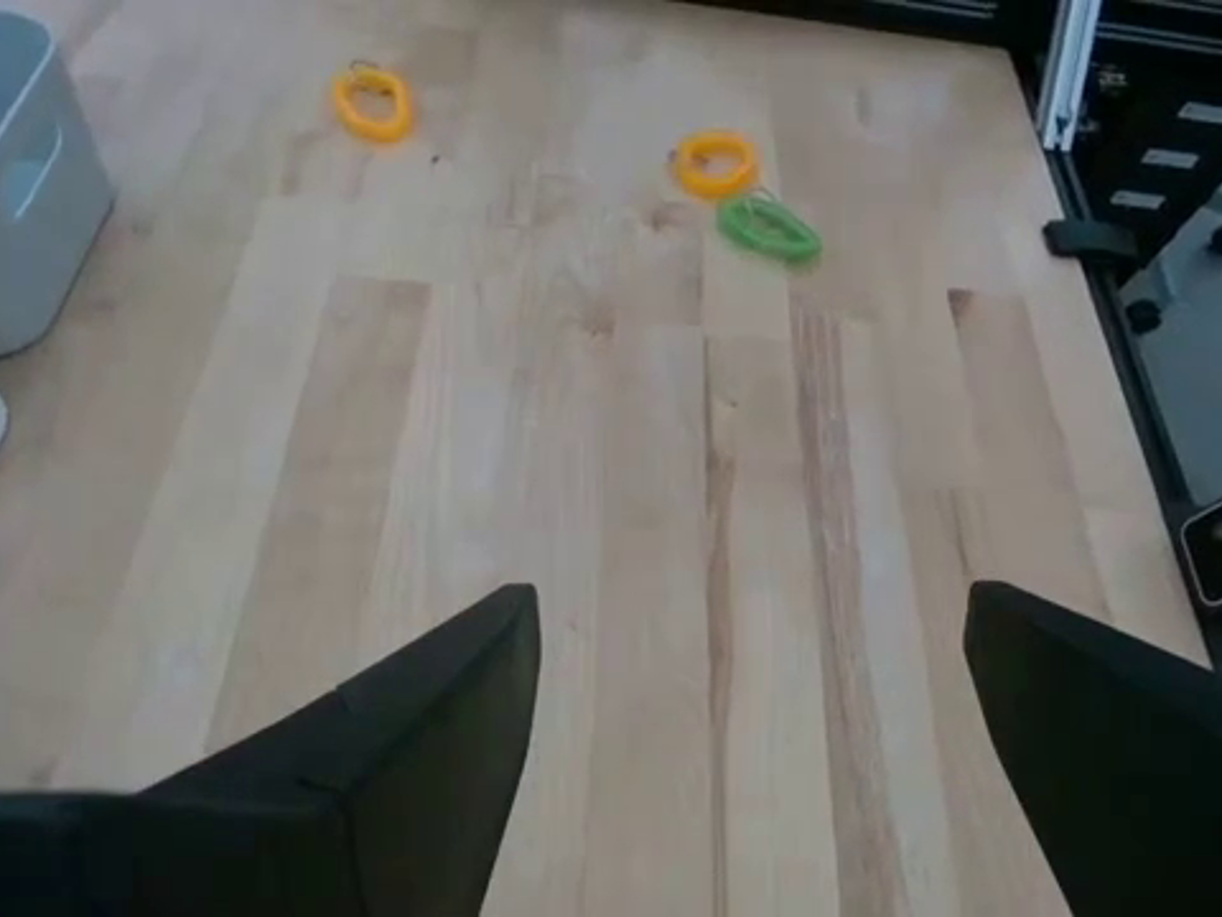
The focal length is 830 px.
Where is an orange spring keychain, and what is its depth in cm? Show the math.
Position in the image: (365, 77)
Endpoints: (334, 101), (411, 101)
Apparent size = 411 - 334 = 77 px
Actual size ≈ 4.3 cm
Depth = focal length · actual size / apparent size = 830 · 4.3 / 77 = 46.4 cm
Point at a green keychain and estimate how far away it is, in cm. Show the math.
Position in the image: (759, 225)
Endpoints: (726, 199), (808, 261)
Apparent size = √((808 - 726)² + (261 - 199)²) = 103 px
Actual size ≈ 6.0 cm
Depth = focal length · actual size / apparent size = 830 · 6.0 / 103 = 48.3 cm
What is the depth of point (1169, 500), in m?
0.405
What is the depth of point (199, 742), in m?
0.295
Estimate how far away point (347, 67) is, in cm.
48.9
